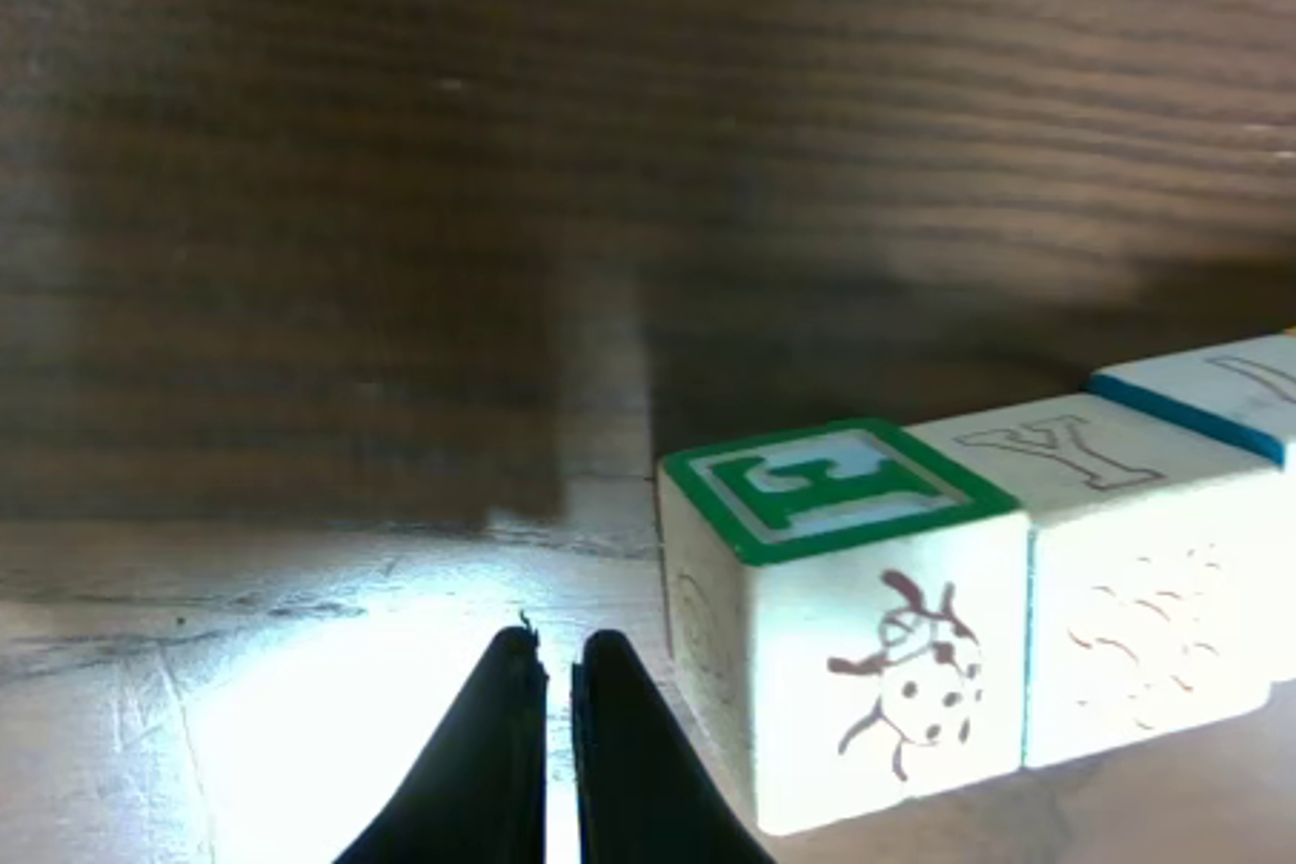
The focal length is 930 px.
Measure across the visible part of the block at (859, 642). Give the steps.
Actual size: about 4.1 cm
Endpoints: (821, 426), (888, 804)
Size in pixels = sqrt((888 - 821)^2 + (804 - 426)^2) = 384 px
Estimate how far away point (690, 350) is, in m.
0.110
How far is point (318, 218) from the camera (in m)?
0.098
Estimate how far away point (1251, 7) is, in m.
0.114
